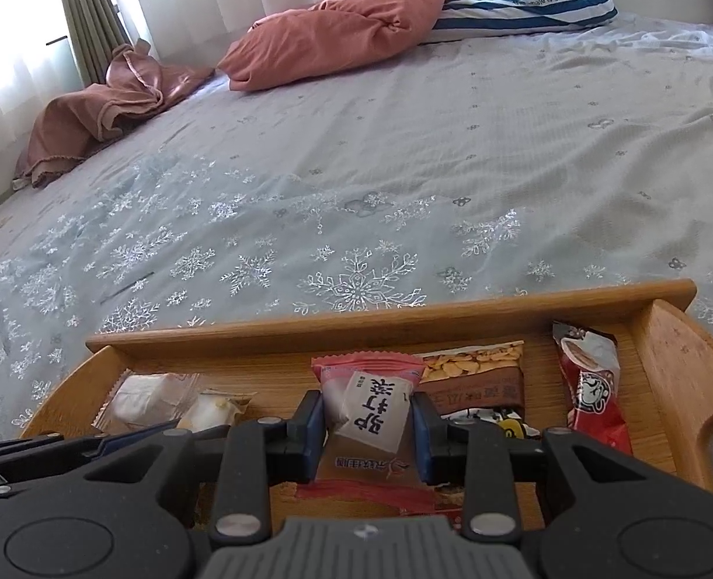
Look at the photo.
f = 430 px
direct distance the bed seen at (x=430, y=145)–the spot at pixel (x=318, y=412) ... 0.356 meters
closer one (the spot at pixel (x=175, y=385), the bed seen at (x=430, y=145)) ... The spot at pixel (x=175, y=385)
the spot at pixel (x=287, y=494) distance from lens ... 0.157 meters
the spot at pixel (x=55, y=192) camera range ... 0.787 meters
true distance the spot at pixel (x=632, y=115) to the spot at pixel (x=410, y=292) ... 0.367 meters
